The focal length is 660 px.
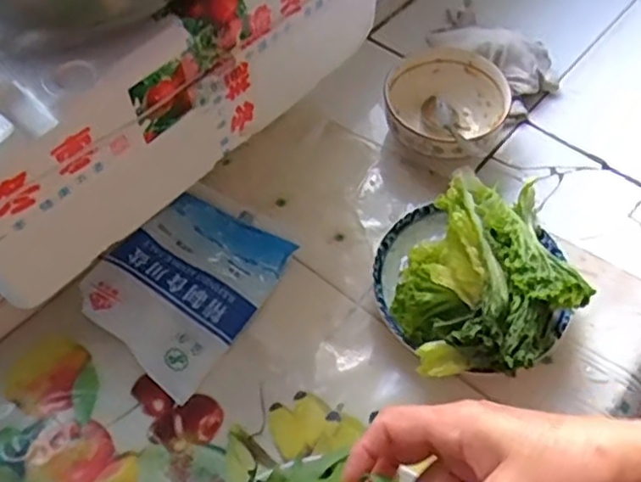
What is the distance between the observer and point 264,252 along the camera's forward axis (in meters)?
0.554

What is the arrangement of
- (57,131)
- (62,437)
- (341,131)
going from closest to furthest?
(57,131) < (62,437) < (341,131)

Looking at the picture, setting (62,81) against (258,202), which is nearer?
(62,81)

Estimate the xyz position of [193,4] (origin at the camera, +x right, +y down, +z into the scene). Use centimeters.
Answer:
(-6.9, -12.8, 36.0)

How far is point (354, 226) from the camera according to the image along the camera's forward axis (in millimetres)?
580

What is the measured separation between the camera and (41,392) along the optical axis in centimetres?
49.0

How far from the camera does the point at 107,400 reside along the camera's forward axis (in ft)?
1.593

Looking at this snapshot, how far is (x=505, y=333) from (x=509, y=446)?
0.162 meters

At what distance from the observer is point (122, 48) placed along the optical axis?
0.346m

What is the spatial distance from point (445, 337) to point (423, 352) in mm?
19

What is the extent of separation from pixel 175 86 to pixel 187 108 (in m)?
0.021

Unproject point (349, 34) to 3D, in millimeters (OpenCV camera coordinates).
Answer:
(21, -149, 479)

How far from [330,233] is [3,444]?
29.7 cm

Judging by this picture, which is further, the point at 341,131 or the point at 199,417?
the point at 341,131

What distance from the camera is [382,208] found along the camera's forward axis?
0.602 m

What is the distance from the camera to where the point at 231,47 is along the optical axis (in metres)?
0.389

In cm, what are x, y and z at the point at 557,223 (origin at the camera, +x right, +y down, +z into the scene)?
(20.3, -1.5, 56.9)

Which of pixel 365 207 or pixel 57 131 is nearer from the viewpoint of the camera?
pixel 57 131

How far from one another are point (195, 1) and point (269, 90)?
0.303ft

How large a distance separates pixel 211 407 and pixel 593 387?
0.284m

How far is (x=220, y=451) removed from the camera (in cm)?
46.5

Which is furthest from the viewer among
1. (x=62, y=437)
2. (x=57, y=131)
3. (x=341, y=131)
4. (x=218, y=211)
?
(x=341, y=131)

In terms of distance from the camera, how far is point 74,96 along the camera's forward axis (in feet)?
1.083
